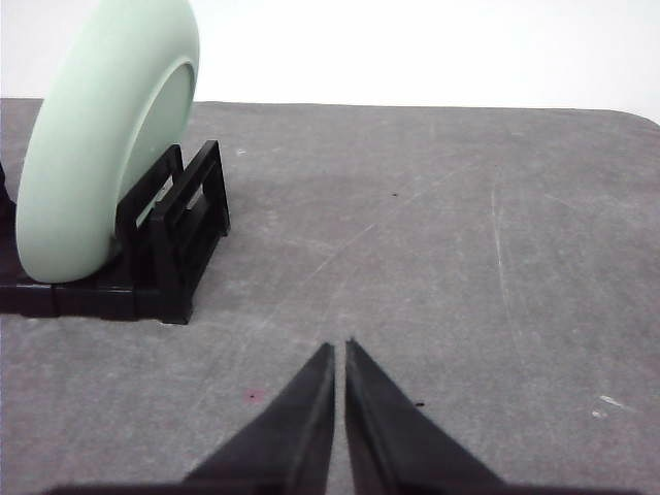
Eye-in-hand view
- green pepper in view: no
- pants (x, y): can't see any pants
